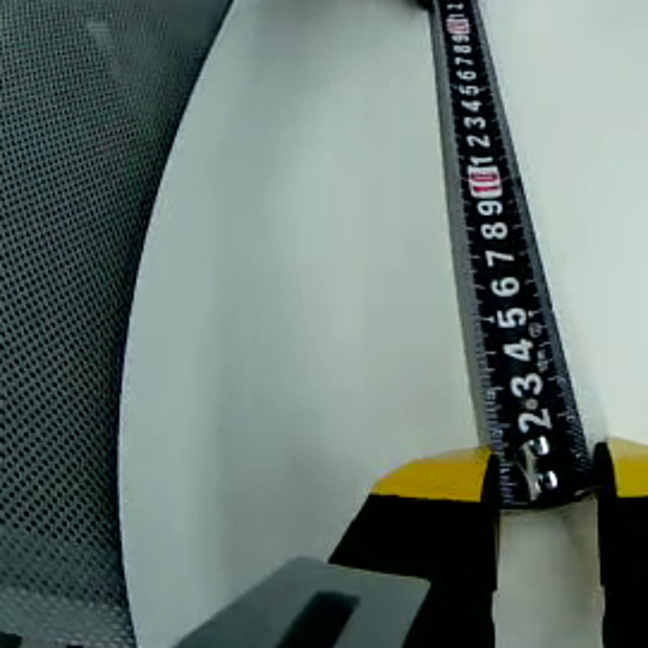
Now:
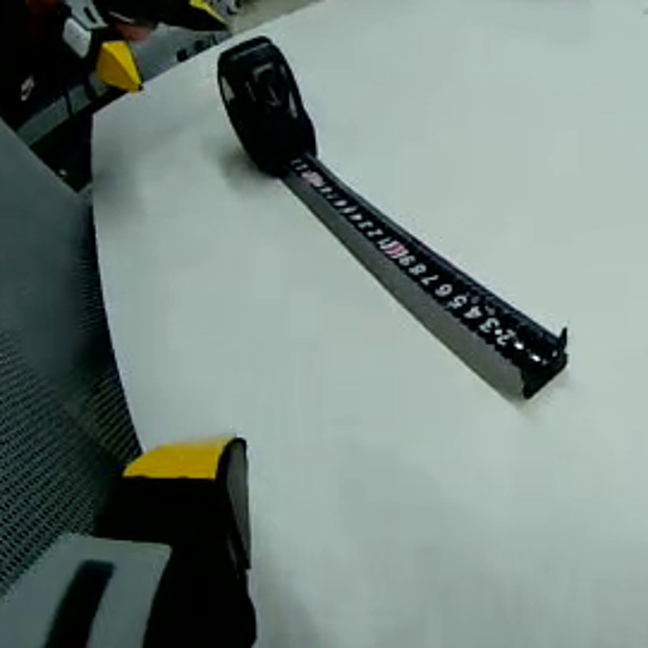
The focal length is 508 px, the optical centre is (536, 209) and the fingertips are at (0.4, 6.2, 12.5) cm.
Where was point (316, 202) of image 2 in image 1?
[440, 62]
